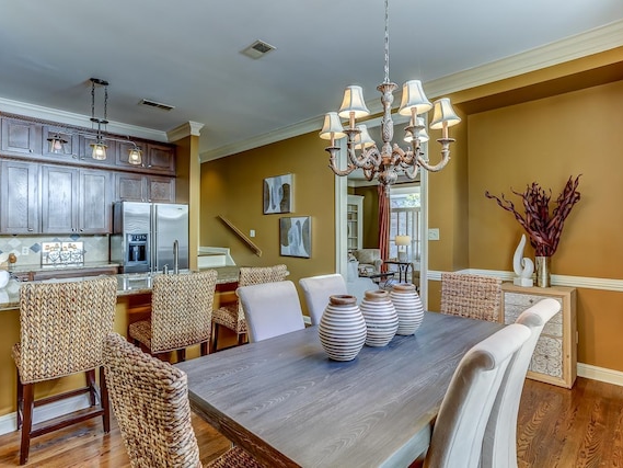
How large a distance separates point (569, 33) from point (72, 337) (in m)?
3.94

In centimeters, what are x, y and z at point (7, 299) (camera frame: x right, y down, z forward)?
(-180, 39, 216)

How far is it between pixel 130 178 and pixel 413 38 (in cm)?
399

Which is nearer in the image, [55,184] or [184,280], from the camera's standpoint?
[184,280]

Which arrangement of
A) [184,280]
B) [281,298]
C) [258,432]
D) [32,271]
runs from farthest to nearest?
1. [32,271]
2. [184,280]
3. [281,298]
4. [258,432]

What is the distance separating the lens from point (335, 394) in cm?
122

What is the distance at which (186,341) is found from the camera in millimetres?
2609

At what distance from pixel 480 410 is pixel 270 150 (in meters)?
4.77

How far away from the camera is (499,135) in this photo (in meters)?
3.48

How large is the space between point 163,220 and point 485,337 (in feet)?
13.5

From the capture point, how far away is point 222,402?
1.16 metres

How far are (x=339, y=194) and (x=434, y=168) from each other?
2454 mm

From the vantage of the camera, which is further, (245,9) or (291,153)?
(291,153)

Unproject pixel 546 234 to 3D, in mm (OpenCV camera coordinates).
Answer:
(2018, 0, 2985)

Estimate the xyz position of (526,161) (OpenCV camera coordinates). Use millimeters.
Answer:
(2035, -684, 3307)

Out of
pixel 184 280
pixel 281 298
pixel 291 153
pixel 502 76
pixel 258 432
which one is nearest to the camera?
pixel 258 432

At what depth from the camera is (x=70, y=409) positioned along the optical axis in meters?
2.53

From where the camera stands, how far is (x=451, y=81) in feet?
11.0

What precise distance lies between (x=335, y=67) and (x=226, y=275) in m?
2.17

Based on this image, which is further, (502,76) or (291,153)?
(291,153)

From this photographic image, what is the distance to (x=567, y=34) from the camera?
2.60m

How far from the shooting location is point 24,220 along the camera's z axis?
4.11 meters

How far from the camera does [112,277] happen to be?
223 cm
